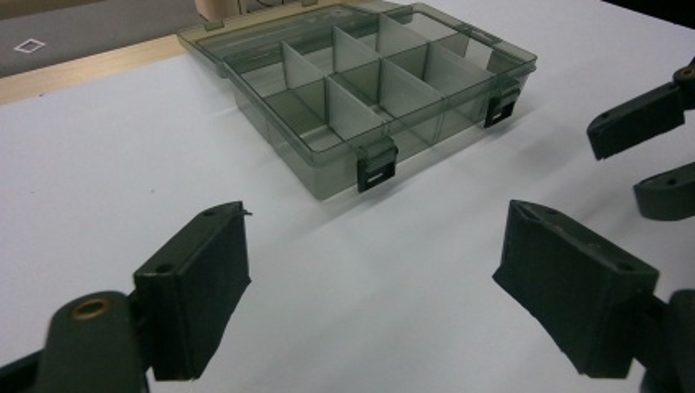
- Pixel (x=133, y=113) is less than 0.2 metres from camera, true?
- no
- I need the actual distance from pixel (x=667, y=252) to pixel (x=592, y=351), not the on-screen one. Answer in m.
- about 0.196 metres
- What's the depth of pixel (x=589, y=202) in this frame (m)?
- about 0.230 metres
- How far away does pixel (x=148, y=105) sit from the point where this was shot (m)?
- about 0.286 metres
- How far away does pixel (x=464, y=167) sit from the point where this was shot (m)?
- about 0.247 metres
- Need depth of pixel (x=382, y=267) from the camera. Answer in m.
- about 0.193 metres
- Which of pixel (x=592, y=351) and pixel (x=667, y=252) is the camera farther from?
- pixel (x=667, y=252)
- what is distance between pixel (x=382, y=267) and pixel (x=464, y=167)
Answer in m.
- about 0.101 metres
